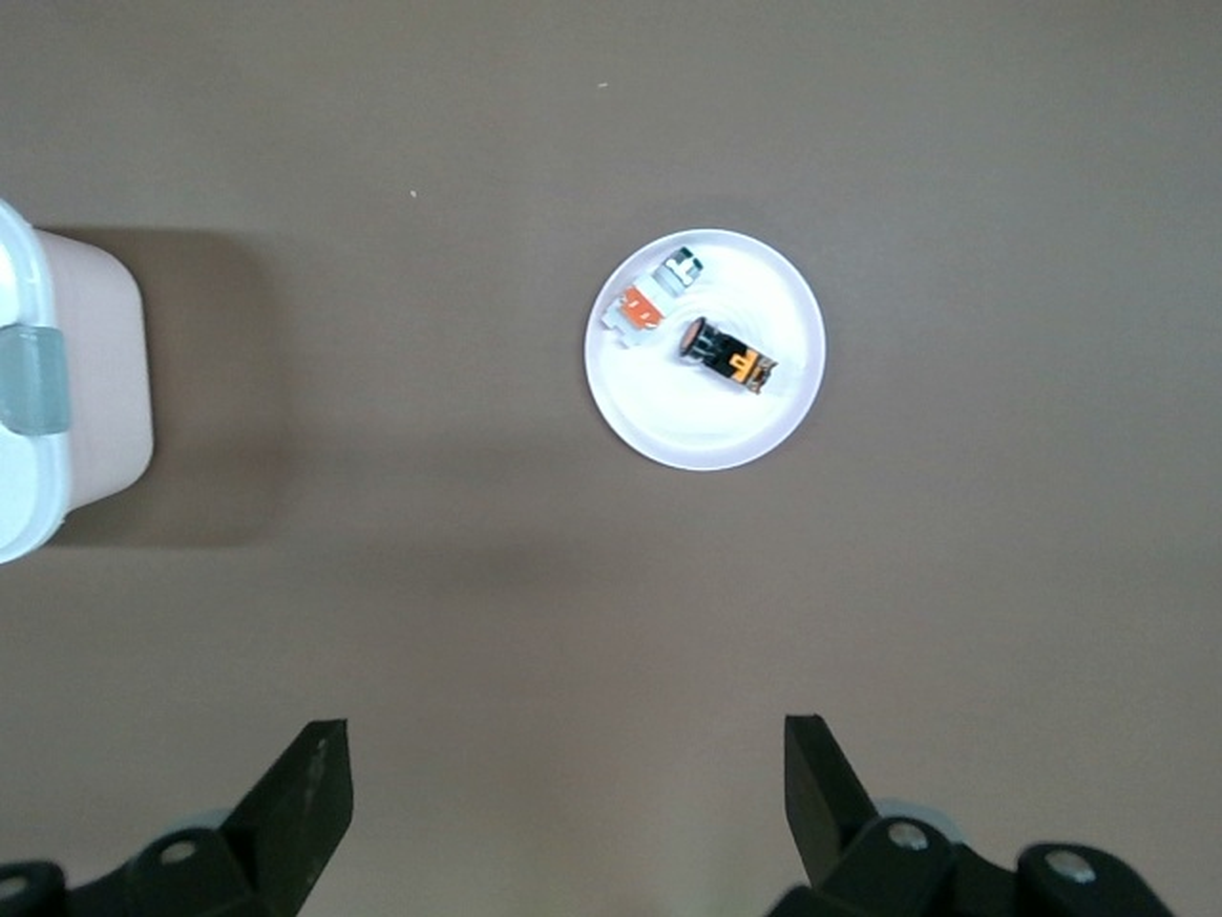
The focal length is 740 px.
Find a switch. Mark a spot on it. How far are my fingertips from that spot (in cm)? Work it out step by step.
Where the fingertips would meet: at (567, 730), depth ≈ 16.4 cm
Switch: at (730, 356), depth ≈ 55.7 cm
Forward = object depth − fingertip depth = 55.7 − 16.4 = 39.3 cm
Right of the fingertips ≈ 9.7 cm
Down from the fingertips ≈ -13.9 cm
Distance = √(forward² + right² + down²) = √(39.3² + 9.7² + (-13.9)²) = 42.8 cm
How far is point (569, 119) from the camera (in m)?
0.562
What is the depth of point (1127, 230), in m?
0.567
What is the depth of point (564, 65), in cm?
55.6
